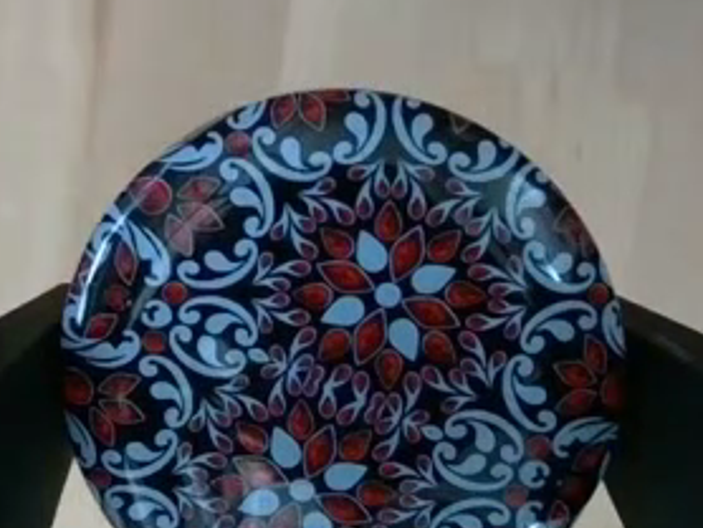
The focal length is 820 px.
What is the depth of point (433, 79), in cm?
20.5
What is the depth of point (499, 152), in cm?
8.2
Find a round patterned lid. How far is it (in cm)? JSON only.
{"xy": [347, 327], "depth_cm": 8.4}
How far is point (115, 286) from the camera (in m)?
0.085
